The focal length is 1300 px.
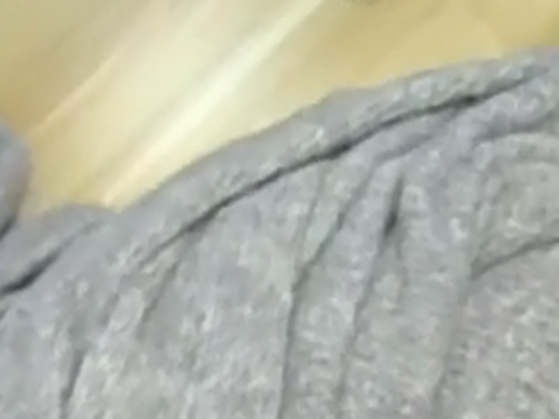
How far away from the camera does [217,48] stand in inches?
32.61

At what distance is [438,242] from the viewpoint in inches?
19.32

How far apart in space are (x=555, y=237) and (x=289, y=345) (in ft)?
0.414

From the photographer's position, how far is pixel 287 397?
0.452 m

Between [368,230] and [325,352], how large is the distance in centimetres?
6.4

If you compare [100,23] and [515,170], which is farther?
[100,23]

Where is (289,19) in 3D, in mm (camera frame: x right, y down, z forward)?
(7, -121, 833)

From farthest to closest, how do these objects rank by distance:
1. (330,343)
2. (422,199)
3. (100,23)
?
(100,23), (422,199), (330,343)

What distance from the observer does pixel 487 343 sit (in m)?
0.485

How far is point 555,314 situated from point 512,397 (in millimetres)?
40

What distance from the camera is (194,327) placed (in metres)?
0.473

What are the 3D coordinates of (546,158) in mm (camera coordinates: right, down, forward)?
(112, -21, 545)

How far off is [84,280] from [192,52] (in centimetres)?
35.3

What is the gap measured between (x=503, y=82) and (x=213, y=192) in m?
0.156

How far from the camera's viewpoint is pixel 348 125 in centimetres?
54.5

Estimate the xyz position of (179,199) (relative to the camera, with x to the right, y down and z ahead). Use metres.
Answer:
(-0.039, -0.004, 0.510)

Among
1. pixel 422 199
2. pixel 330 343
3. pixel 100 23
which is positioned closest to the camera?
pixel 330 343

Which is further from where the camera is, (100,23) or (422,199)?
(100,23)

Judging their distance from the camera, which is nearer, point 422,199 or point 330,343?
point 330,343

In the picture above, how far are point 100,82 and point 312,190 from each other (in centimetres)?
33.4

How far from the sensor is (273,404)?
0.452m

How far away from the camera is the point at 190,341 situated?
471 millimetres

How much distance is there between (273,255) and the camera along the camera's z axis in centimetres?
48.1
